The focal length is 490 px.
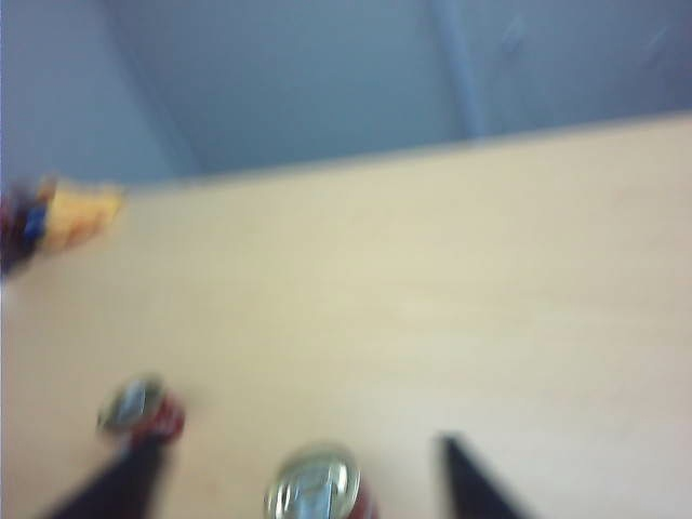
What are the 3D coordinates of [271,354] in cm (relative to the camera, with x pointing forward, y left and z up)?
(44.4, 7.2, -8.7)

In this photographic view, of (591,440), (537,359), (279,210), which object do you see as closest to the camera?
(591,440)

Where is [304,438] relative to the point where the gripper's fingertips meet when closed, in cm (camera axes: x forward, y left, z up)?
(25.3, 2.5, -9.0)

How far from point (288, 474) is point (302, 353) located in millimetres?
156

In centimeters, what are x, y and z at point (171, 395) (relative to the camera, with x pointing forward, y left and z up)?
(43.9, 16.1, -12.2)

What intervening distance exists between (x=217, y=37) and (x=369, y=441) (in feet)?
7.141

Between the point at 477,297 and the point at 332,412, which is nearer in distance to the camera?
the point at 332,412

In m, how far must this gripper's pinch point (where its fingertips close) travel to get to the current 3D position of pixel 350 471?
0.190

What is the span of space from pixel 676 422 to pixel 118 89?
2164 millimetres

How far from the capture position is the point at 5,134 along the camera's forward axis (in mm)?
1518

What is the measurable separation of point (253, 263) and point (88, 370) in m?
0.212

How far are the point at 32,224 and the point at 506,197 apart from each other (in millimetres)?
861

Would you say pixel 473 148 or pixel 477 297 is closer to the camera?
pixel 477 297

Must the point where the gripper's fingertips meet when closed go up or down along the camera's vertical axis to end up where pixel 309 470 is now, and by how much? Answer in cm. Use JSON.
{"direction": "down", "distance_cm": 8.3}

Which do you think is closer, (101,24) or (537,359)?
(537,359)

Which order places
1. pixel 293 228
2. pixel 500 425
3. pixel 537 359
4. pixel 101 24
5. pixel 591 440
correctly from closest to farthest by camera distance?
pixel 591 440, pixel 500 425, pixel 537 359, pixel 293 228, pixel 101 24

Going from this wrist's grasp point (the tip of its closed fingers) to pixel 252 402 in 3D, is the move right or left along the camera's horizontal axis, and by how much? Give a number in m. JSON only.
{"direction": "left", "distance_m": 0.071}

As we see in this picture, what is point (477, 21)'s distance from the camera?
1766 millimetres

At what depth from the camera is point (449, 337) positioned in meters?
0.389

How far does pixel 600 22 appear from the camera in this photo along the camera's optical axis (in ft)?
5.294

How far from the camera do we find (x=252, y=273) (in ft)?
1.937

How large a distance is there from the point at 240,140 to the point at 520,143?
1.943 m

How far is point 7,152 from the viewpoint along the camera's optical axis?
152.0cm

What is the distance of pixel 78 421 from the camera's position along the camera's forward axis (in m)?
0.451

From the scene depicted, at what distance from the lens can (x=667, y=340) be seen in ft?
1.058

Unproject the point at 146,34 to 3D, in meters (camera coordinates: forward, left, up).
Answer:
(2.232, 0.929, 1.011)

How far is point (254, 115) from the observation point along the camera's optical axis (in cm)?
229.6
